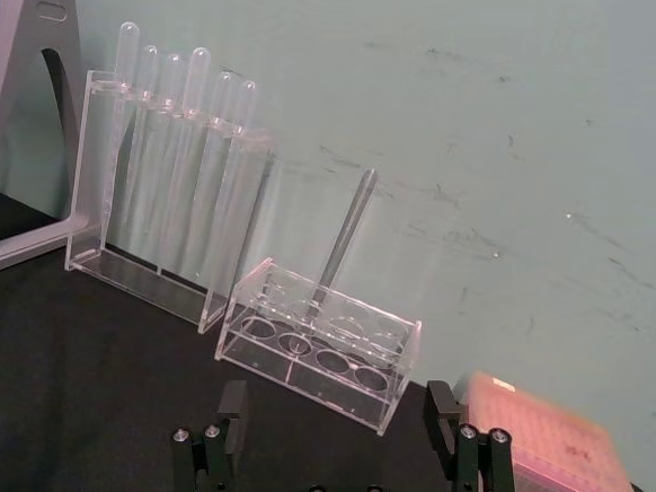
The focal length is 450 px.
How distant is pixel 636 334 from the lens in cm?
37.6

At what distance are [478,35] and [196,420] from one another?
35.7 cm

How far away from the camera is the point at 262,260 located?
45.3 cm

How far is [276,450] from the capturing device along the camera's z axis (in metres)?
0.31

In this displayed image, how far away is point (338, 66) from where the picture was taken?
378mm

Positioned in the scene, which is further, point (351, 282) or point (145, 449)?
point (351, 282)

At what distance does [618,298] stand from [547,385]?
10.1 cm

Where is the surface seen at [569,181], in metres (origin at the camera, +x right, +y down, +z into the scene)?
(0.191, -0.051, 0.356)

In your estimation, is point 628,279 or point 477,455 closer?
point 477,455

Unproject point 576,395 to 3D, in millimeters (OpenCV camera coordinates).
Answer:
(226, 136, 405)

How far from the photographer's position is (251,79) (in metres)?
0.40

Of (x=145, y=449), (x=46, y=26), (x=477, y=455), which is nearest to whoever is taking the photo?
(x=477, y=455)

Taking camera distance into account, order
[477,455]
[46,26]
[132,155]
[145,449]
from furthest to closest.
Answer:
1. [132,155]
2. [46,26]
3. [145,449]
4. [477,455]

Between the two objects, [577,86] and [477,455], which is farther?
[577,86]

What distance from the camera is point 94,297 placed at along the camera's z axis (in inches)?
15.62

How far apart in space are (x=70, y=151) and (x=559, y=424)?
0.51 meters

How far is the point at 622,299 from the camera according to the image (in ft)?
1.22

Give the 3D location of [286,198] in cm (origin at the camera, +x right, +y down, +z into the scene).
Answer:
(-4.0, -4.6, 42.6)

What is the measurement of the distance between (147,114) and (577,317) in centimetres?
43.2

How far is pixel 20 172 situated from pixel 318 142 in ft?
1.20

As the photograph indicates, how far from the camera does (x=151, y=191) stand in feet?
1.49

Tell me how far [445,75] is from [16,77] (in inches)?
13.29

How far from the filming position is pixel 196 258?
46.6 cm
